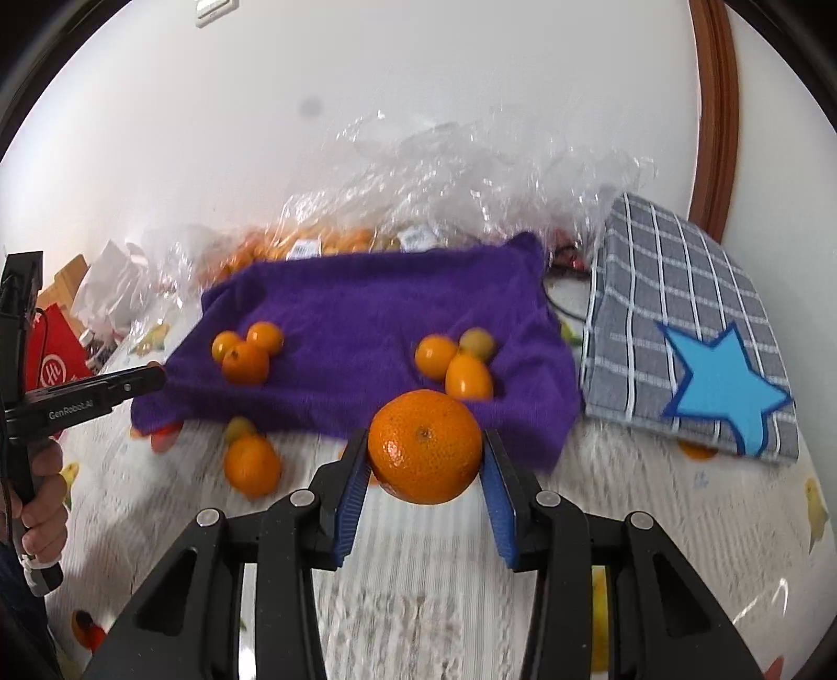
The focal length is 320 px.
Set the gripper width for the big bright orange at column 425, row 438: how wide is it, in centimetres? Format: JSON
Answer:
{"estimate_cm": 3.9}
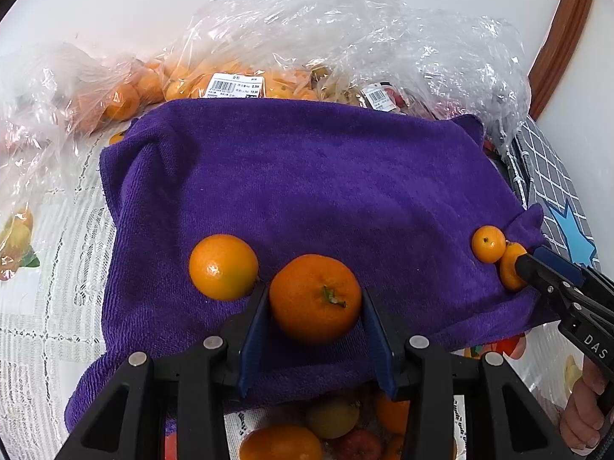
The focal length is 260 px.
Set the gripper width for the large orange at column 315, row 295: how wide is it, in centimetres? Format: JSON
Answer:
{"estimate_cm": 3.9}
